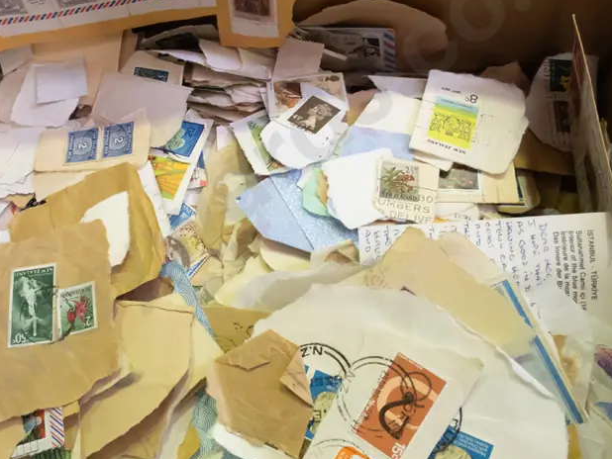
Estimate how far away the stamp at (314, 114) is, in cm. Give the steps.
Opposite edges: (287, 121), (340, 109)
True span ~ 2.9 cm
Apparent span = sqrt((340 - 287)**2 + (121 - 109)**2) = 54 px
Focal length ~ 700 px
Distance = focal length * true span / apparent span = 700 * 2.9 / 54 = 37.6 cm
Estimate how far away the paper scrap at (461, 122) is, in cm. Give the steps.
Opposite edges: (420, 105), (523, 134)
True span ~ 5.2 cm
Apparent span = sqrt((523 - 420)**2 + (134 - 105)**2) = 107 px
Distance = focal length * true span / apparent span = 700 * 5.2 / 107 = 34.0 cm
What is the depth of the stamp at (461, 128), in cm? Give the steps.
Opposite edges: (420, 105), (523, 134)
True span ~ 5.2 cm
Apparent span = sqrt((523 - 420)**2 + (134 - 105)**2) = 107 px
Distance = focal length * true span / apparent span = 700 * 5.2 / 107 = 34.0 cm
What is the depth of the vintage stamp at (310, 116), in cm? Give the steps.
Opposite edges: (286, 121), (341, 112)
True span ~ 2.9 cm
Apparent span = sqrt((341 - 286)**2 + (121 - 112)**2) = 56 px
Distance = focal length * true span / apparent span = 700 * 2.9 / 56 = 36.2 cm
